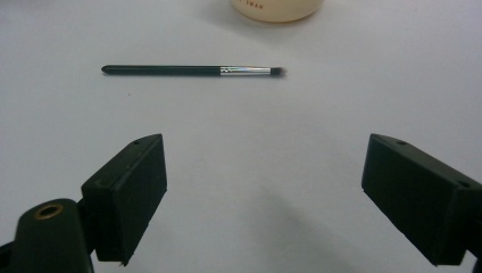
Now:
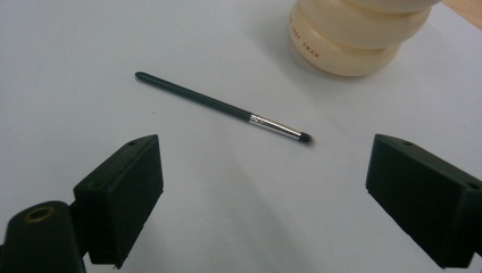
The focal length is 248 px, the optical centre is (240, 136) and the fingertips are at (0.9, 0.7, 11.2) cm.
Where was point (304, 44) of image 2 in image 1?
[247, 3]
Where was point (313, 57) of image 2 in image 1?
[258, 10]
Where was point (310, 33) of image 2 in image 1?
out of view
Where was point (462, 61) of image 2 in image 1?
out of view
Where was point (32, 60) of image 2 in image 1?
out of view
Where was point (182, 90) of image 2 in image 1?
[151, 68]
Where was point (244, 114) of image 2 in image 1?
[214, 69]
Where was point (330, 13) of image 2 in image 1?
out of view
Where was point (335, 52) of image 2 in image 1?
out of view
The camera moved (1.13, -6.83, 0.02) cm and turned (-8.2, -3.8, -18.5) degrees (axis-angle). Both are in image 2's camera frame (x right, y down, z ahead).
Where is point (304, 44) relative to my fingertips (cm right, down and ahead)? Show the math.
In image 1: (247, 3)
Lens distortion: small
Without the rotation = (247, 3) rotated by (8.2, 3.8, 18.5) degrees = (317, -35)
Parallax in y = -35 − 44 = -79 px
Pixels from centre = -35 − 136 = -171 px
Depth = (focal length × move down − pixels from centre × move ahead) / parallax = (248 × (-6.83) − (-171) × 0.02) / (-79) = (-1693.84 − (-3.42)) / (-79) = -1690.42 / (-79) = 21.4 cm
Right of the camera = (x − centre x) × depth / focal length = (304 − 240) × 21.4 / 248 = 5.5 cm
Down from the camera = (y − centre y) × depth / focal length = (44 − 136) × 21.4 / 248 = -7.9 cm
Offset = (right, down, depth) − fingertips = (5.5, -7.9, 21.4) − (0.9, 0.7, 11.2) = (4.6, -8.6, 10.2) cm
Would closing now pinch that exact spot? no
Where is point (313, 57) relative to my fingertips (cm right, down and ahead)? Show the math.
In image 1: (258, 10)
Lens distortion: small
Without the rotation = (258, 10) rotated by (8.2, 3.8, 18.5) degrees = (326, -23)
Parallax in y = -23 − 57 = -80 px
Pixels from centre = -23 − 136 = -159 px
Depth = (focal length × move down − pixels from centre × move ahead) / parallax = (248 × (-6.83) − (-159) × 0.02) / (-80) = (-1693.84 − (-3.18)) / (-80) = -1690.66 / (-80) = 21.1 cm
Right of the camera = (x − centre x) × depth / focal length = (313 − 240) × 21.1 / 248 = 6.2 cm
Down from the camera = (y − centre y) × depth / focal length = (57 − 136) × 21.1 / 248 = -6.7 cm
Offset = (right, down, depth) − fingertips = (6.2, -6.7, 21.1) − (0.9, 0.7, 11.2) = (5.3, -7.4, 9.9) cm
Would closing now pinch that exact spot? no
